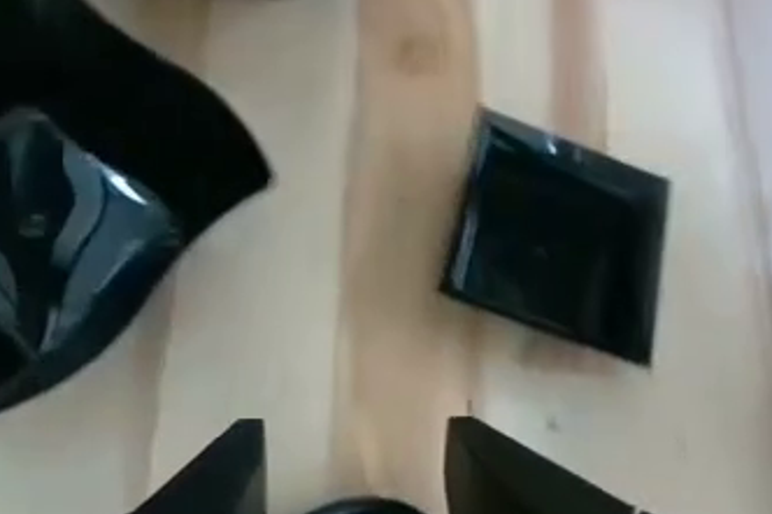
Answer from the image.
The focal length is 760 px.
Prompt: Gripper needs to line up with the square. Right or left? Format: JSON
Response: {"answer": "right"}

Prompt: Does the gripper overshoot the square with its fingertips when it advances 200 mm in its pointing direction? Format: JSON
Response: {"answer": true}

